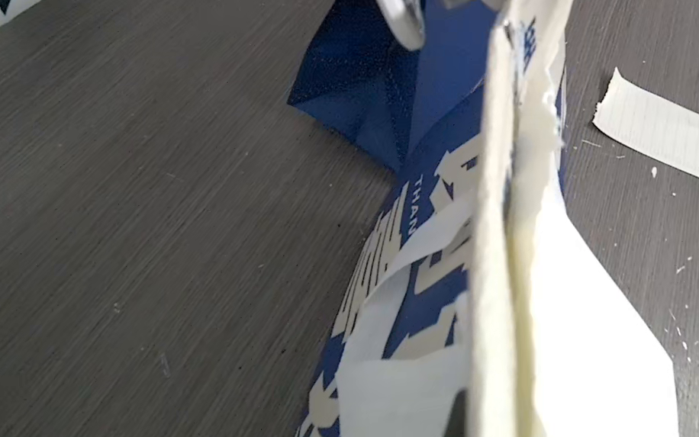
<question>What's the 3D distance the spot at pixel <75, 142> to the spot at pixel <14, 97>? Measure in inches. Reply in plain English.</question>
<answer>~2.3 inches</answer>
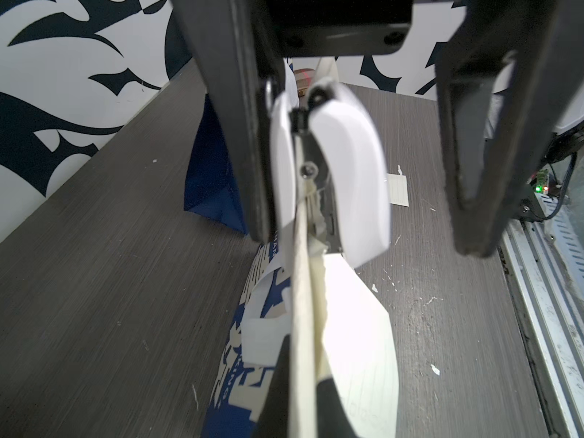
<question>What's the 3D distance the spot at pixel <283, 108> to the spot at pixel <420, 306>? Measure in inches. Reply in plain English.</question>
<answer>~13.4 inches</answer>
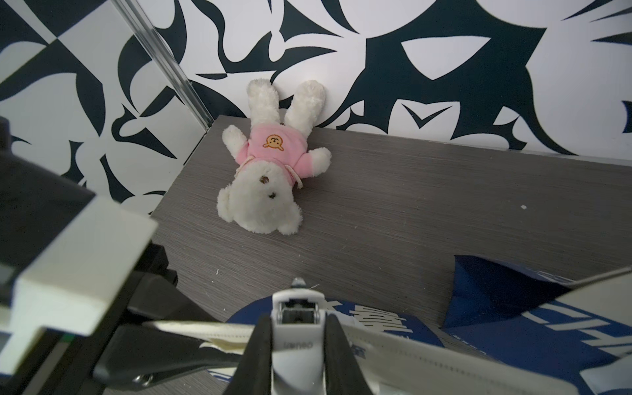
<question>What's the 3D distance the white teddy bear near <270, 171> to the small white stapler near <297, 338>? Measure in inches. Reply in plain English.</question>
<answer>~12.2 inches</answer>
